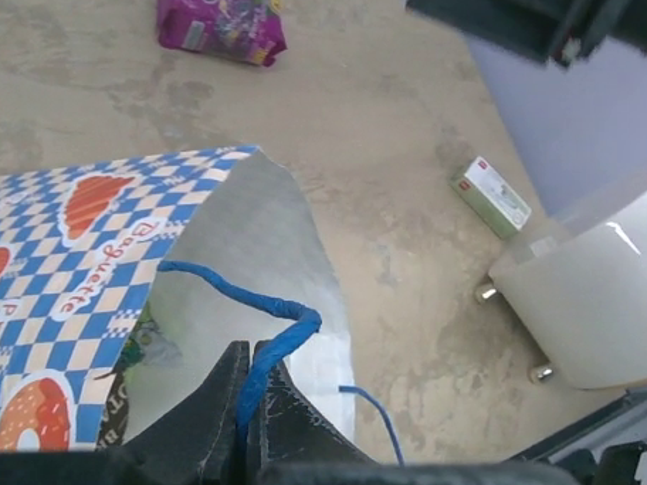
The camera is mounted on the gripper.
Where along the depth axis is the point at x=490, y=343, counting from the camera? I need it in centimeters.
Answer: From the viewpoint of this photo, the point at x=490, y=343 is 72.3 cm away.
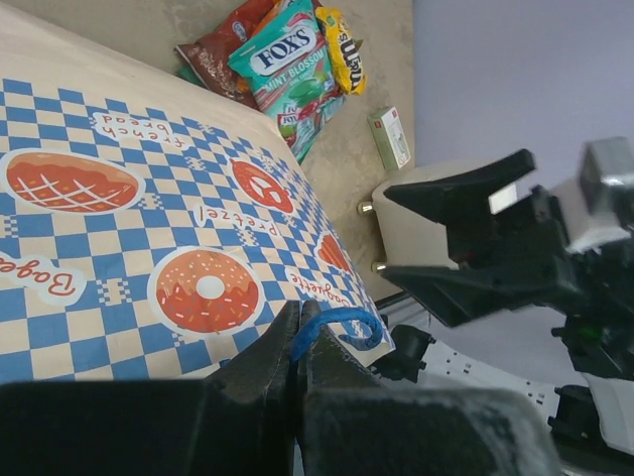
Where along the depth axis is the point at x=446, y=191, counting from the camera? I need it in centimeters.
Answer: From the viewpoint of this photo, the point at x=446, y=191 is 35.0 cm away.
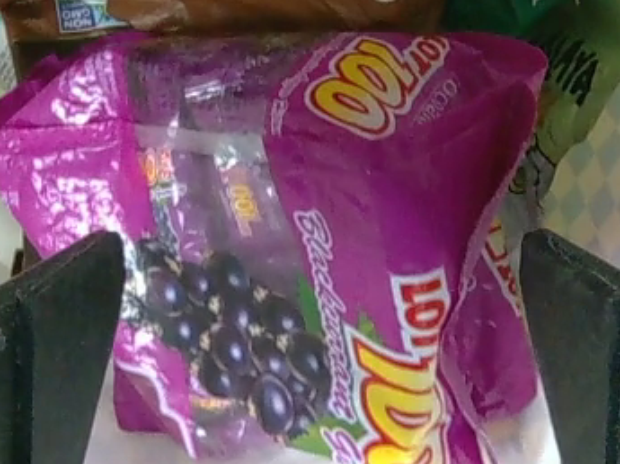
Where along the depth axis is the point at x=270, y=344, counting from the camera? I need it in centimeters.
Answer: From the viewpoint of this photo, the point at x=270, y=344 is 17.9 cm away.
